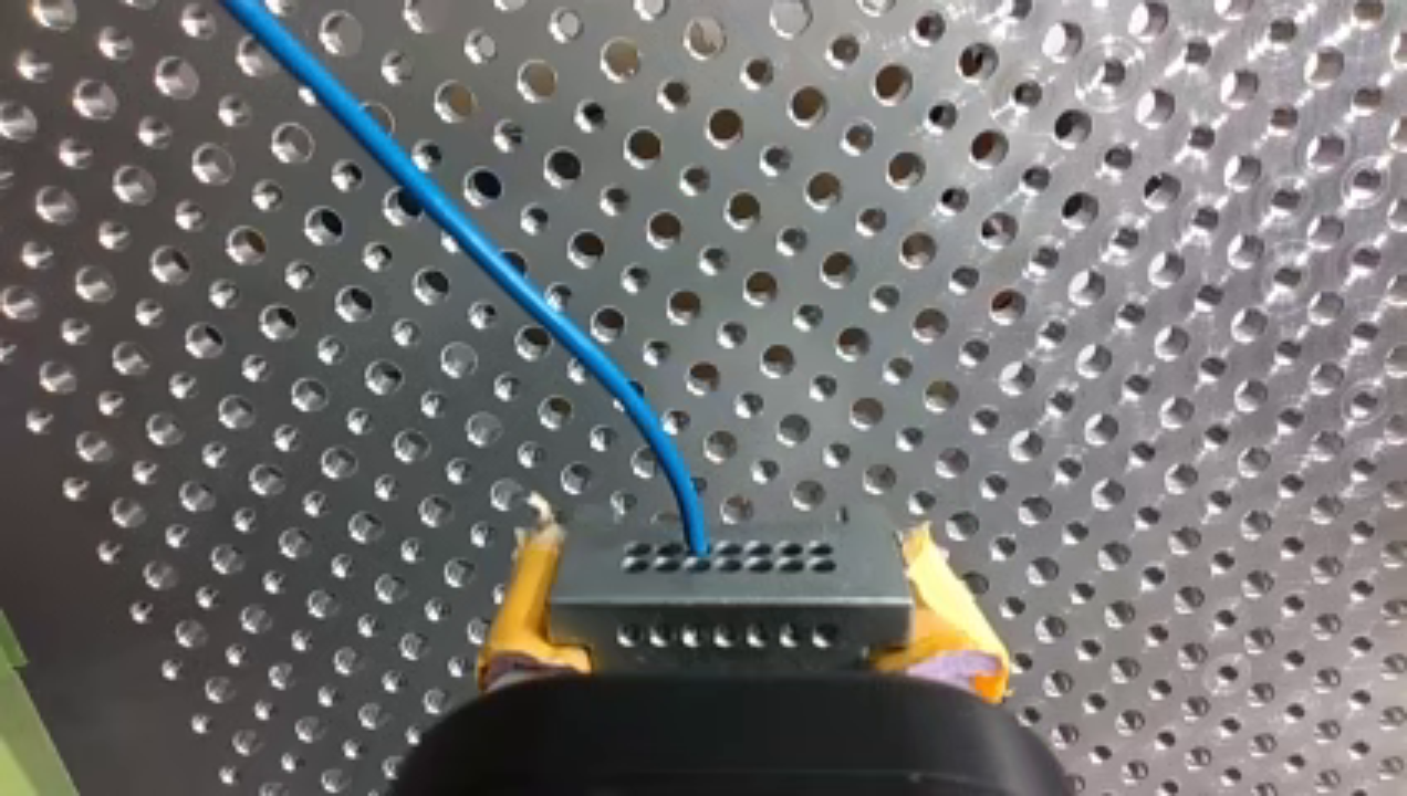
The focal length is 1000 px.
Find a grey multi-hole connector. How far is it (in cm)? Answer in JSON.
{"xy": [784, 605], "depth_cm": 11.2}
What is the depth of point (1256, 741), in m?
0.317
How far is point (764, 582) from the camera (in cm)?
11.5
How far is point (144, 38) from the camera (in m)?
0.227
